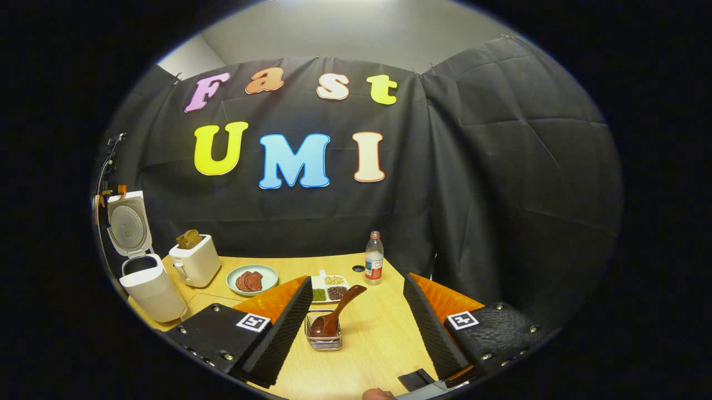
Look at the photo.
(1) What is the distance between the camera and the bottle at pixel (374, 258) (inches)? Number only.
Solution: 21.8
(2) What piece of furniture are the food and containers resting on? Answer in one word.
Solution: Table
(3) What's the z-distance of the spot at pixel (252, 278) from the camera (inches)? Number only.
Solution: 20.0
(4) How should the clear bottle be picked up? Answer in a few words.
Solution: Gently around its middle, kept upright
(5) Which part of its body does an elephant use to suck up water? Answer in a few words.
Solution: Its trunk
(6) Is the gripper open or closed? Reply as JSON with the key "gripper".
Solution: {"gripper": "open"}
